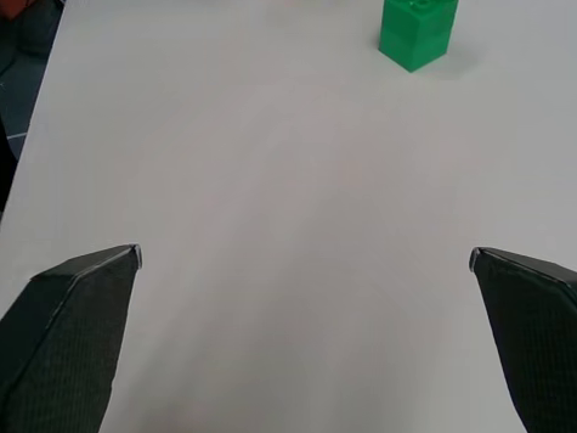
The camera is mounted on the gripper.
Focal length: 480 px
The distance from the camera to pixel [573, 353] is 69 millimetres.
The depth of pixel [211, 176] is 253 millimetres.
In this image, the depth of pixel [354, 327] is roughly 197 millimetres.
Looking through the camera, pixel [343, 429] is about 171 millimetres away.
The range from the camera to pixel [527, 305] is 81 millimetres.
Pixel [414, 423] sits 169 millimetres from the camera.
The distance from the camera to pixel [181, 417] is 177 millimetres.
